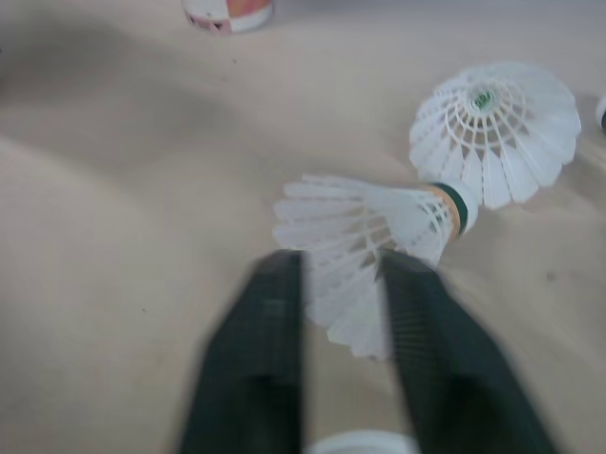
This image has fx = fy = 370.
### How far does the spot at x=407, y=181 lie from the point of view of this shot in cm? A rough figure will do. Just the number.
19

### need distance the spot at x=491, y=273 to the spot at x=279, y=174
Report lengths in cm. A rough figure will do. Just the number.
11

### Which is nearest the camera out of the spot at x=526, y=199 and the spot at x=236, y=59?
spot at x=526, y=199

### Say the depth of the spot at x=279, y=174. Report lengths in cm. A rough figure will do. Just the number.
19

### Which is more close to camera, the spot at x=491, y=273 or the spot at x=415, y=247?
spot at x=415, y=247

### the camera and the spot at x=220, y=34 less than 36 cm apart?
Yep.

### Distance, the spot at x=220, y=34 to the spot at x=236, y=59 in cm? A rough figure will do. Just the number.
3

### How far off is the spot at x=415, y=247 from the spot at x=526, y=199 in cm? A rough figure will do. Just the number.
9

